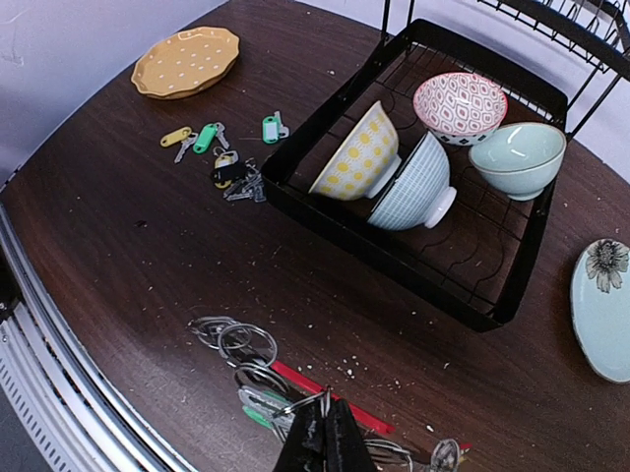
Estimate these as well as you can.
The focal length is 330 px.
**Question:** Depth of the point at (508, 207) from the viewer (mm)? Answer in a sentence.
**Answer:** In this image, the depth of the point at (508, 207) is roughly 362 mm.

**Question:** what depth is the point at (405, 278) at
I need it in mm. Answer in a sentence.
**Answer:** In camera coordinates, the point at (405, 278) has a depth of 305 mm.

**Question:** What's the distance to the point at (122, 32) from the camera position (mm)? Answer in a sentence.
**Answer:** From the look of it, the point at (122, 32) is 517 mm from the camera.

**Question:** In this picture, how far from the camera is the point at (87, 256) (mm)? Answer in a sentence.
**Answer:** Relative to the camera, the point at (87, 256) sits at a depth of 362 mm.

**Question:** How far is the point at (456, 105) from me, looking through this camera (mm)? Answer in a sentence.
**Answer:** The distance from the camera to the point at (456, 105) is 407 mm.

**Question:** Measure the straight-line distance from the point at (147, 298) to the point at (456, 105). I need it in mm. Answer in a sentence.
**Answer:** The point at (456, 105) lies at a distance from the point at (147, 298) of about 460 mm.

**Question:** Taking depth into account, what's the distance between the point at (87, 256) and the point at (565, 69) (mm)? Answer in a sentence.
**Answer:** The distance separating the point at (87, 256) and the point at (565, 69) is roughly 748 mm.

